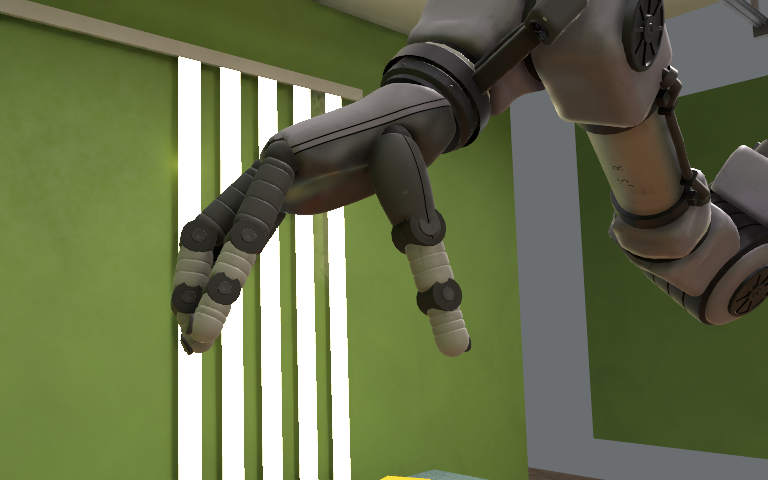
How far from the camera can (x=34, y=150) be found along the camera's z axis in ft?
7.597

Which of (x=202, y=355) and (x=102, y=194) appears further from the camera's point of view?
(x=202, y=355)

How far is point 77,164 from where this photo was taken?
2409mm

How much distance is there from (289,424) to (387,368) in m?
0.609

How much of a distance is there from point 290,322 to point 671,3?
2.373m

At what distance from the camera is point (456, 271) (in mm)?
3754

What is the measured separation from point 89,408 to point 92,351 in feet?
0.626

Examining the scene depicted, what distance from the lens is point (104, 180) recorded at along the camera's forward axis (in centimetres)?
246.9

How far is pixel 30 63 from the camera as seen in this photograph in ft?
7.655

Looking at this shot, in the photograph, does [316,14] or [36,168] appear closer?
[36,168]

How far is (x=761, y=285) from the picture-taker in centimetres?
57.3

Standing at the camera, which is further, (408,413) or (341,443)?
(408,413)

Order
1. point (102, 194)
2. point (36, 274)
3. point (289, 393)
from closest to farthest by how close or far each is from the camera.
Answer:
point (36, 274) < point (102, 194) < point (289, 393)

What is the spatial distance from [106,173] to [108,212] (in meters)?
0.140

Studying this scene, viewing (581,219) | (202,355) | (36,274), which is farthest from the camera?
(581,219)

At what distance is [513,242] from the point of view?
4.141 metres

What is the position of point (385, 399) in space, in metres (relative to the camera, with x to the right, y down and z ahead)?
(0.007, 0.757, 3.305)

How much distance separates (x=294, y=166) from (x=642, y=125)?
0.735 feet

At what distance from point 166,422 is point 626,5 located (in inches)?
98.21

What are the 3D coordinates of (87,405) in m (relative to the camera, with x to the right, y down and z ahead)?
(-1.003, 0.560, 2.355)

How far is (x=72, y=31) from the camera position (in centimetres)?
244.1

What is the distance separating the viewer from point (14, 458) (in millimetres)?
2186

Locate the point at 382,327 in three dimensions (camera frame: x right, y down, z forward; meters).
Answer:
(-0.007, 0.419, 3.336)
